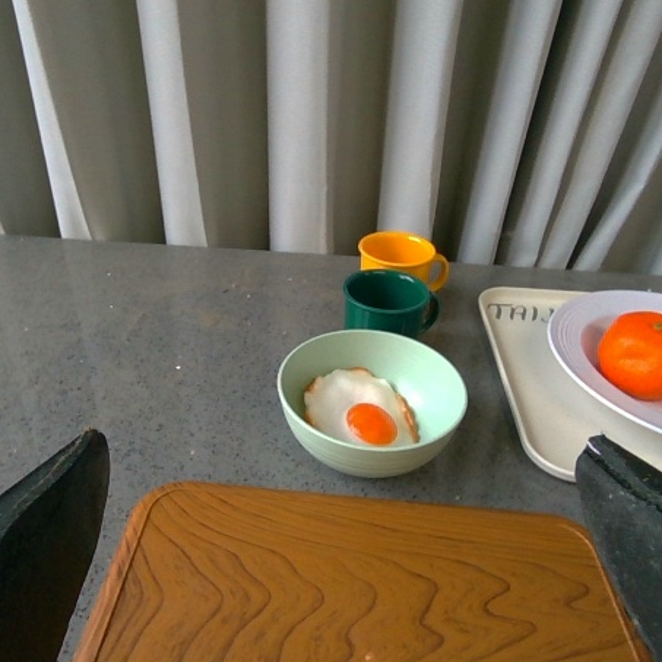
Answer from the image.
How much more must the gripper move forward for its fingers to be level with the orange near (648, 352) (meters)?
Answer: It's 0.306 m.
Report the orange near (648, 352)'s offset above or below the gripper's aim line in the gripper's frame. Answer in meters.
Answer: You'd move 0.174 m down.
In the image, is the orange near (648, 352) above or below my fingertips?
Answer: In the image, the orange near (648, 352) is above the fingertips.
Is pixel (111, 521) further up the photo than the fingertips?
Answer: No.
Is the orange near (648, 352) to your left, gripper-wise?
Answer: no
